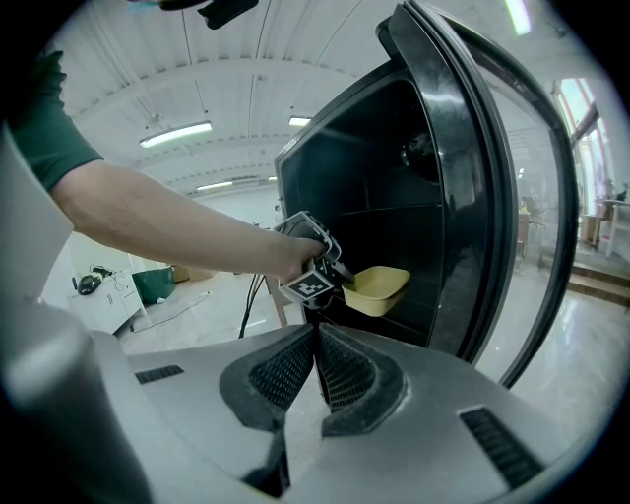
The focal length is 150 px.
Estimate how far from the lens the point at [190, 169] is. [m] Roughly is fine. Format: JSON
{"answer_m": 3.0}

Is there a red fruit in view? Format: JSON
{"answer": false}

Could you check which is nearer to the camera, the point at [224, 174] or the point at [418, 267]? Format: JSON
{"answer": "point at [418, 267]"}

